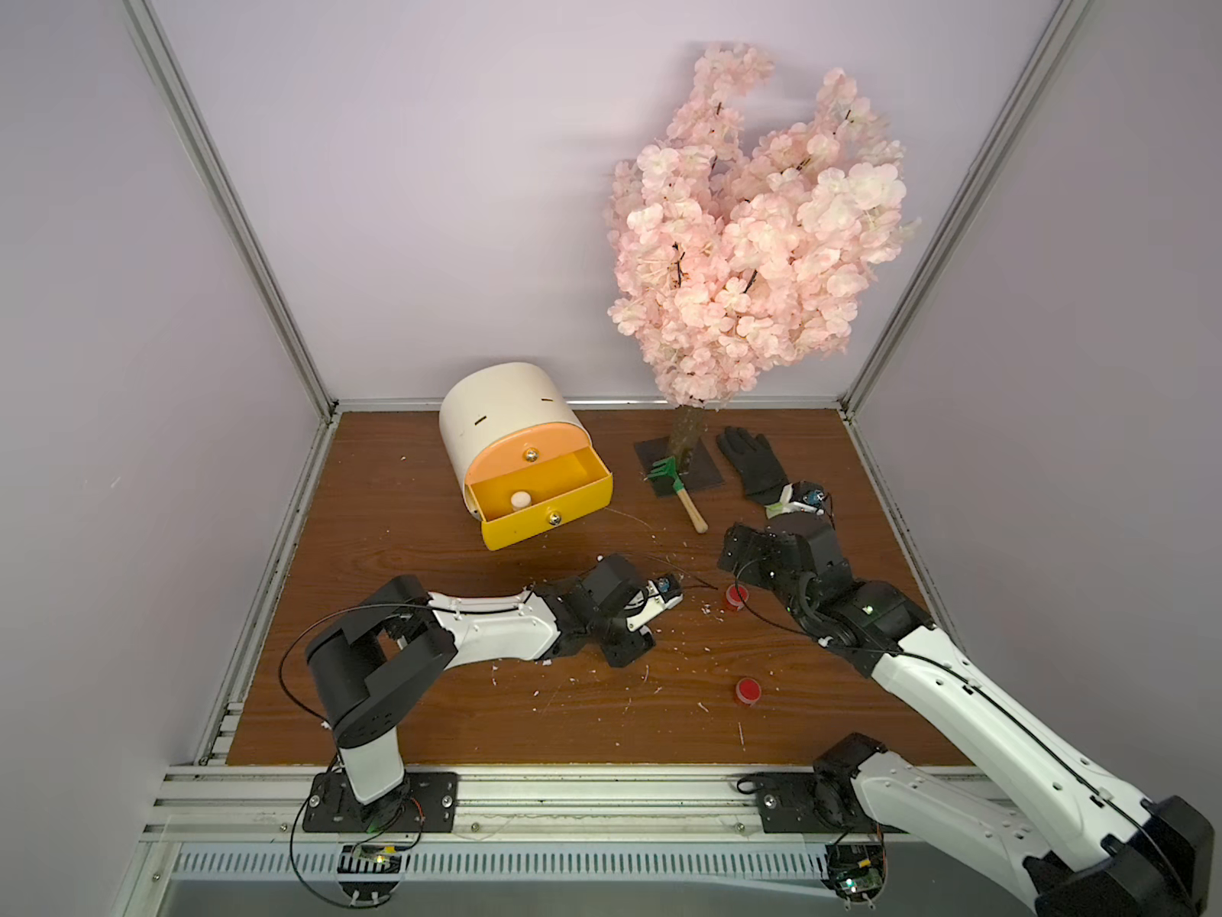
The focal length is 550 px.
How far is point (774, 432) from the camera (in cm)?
117.6
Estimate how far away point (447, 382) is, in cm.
94.9
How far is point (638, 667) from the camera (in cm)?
86.7
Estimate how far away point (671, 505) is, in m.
1.06
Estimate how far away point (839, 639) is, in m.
0.53
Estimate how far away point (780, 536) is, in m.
0.58
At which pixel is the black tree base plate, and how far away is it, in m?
(699, 471), 1.105 m
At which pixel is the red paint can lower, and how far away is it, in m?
(748, 689), 0.814 m
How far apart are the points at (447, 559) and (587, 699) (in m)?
0.34
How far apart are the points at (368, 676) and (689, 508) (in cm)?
69.8
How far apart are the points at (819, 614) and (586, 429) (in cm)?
47.0
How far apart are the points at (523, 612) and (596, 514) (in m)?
0.36
